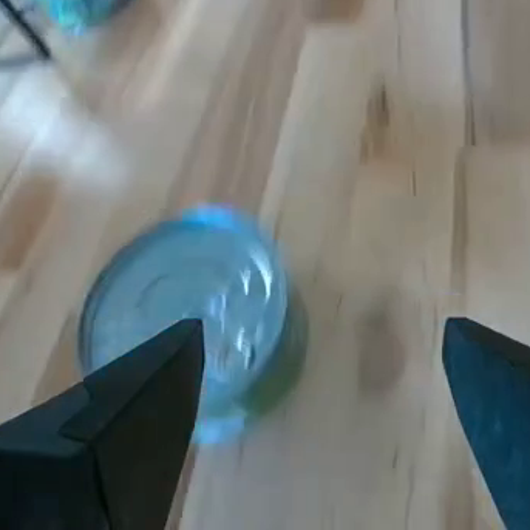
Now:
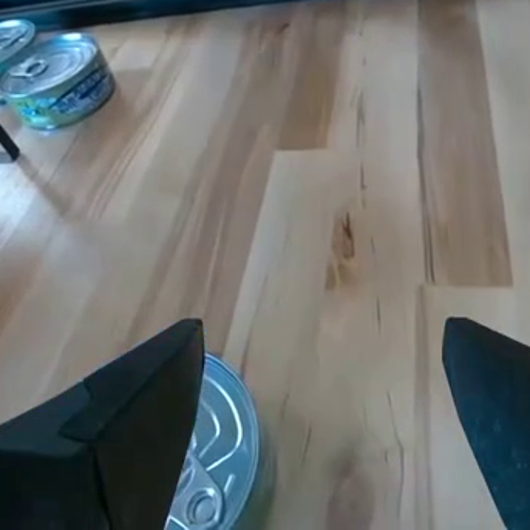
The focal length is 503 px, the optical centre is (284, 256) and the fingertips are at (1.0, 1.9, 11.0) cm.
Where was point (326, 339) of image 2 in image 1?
[361, 206]
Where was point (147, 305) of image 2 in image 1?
[179, 189]
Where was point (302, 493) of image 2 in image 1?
[333, 347]
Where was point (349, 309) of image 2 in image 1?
[385, 177]
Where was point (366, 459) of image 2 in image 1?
[400, 315]
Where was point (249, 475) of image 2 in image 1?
[276, 329]
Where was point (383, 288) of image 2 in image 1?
[421, 155]
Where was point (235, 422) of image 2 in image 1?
[264, 283]
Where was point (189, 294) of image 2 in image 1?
[219, 177]
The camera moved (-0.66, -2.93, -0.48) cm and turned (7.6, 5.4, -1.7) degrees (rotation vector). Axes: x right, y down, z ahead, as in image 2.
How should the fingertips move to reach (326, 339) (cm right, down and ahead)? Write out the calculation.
Same point in image 1: (361, 206)
Lens distortion: small
With the camera's turn undone = (361, 206) rotated by (-7.6, -5.4, 1.7) degrees = (313, 275)
Disparity in y = 275 − 339 = -64 px
Pixels from centre = 275 − 256 = 19 px
Depth = (focal length × move down − pixels from centre × move ahead) / disparity = (503 × (-2.93) − 19 × (-0.48)) / (-64) = (-1473.79 − (-9.12)) / (-64) = -1464.67 / (-64) = 22.9 cm
Right of the camera = (x − centre x) × depth / focal length = (326 − 284) × 22.9 / 503 = 1.9 cm
Down from the camera = (y − centre y) × depth / focal length = (339 − 256) × 22.9 / 503 = 3.8 cm
From the fingertips = (right, down, depth) − fingertips = (1.9, 3.8, 22.9) − (1.0, 1.9, 11.0) = (0.9, 1.9, 11.9) cm
Between the fingers? no
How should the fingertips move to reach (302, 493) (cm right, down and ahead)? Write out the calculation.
Same point in image 1: (333, 347)
Lens distortion: small
With the camera's turn undone = (333, 347) rotated by (-7.6, -5.4, 1.7) degrees = (282, 418)
Disparity in y = 418 − 493 = -75 px
Pixels from centre = 418 − 256 = 162 px
Depth = (focal length × move down − pixels from centre × move ahead) / disparity = (503 × (-2.93) − 162 × (-0.48)) / (-75) = (-1473.79 − (-77.76)) / (-75) = -1396.03 / (-75) = 18.6 cm
Right of the camera = (x − centre x) × depth / focal length = (302 − 284) × 18.6 / 503 = 0.7 cm
Down from the camera = (y − centre y) × depth / focal length = (493 − 256) × 18.6 / 503 = 8.8 cm
From the fingertips = (right, down, depth) − fingertips = (0.7, 8.8, 18.6) − (1.0, 1.9, 11.0) = (-0.3, 6.9, 7.6) cm
Between the fingers? no
